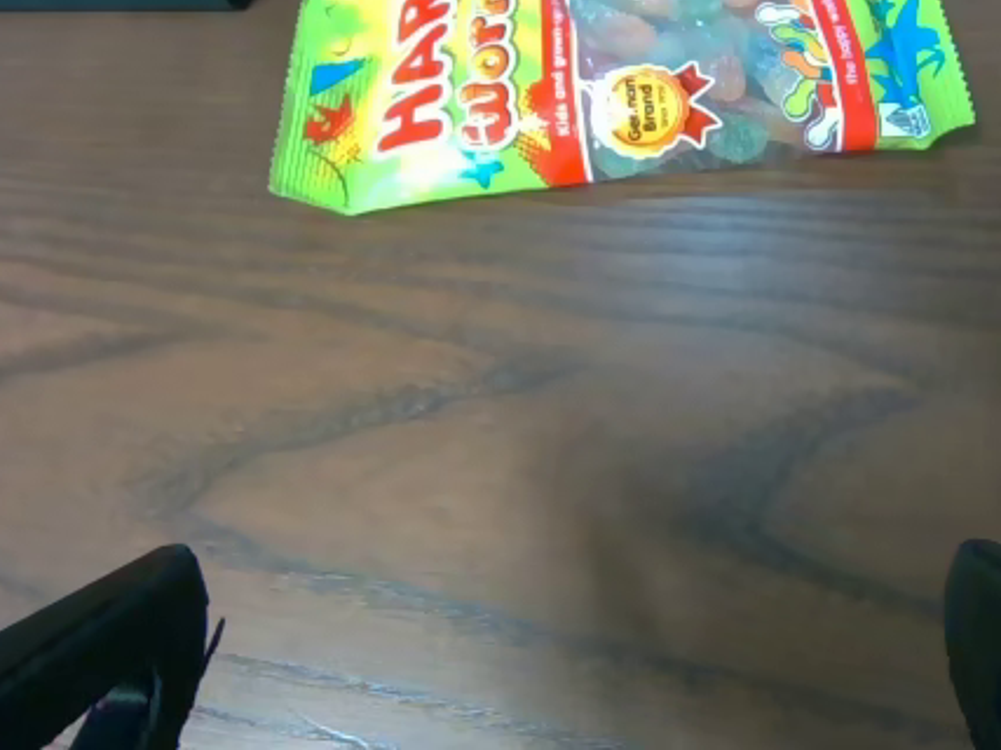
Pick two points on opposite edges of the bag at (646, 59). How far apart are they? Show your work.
True size ~ 19.0 cm
Edges: (291, 59), (957, 59)
Apparent size = 957 - 291 = 666 px
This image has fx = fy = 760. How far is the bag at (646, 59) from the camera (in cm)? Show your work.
Distance from the camera = focal length * true size / apparent size = 760 * 19.0 / 666 = 21.7 cm
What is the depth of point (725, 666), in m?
0.16
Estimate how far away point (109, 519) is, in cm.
19.4
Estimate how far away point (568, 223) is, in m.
0.21
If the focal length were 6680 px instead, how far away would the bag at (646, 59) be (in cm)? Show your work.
Distance from the camera = focal length * true size / apparent size = 6680 * 19.0 / 666 = 190.6 cm
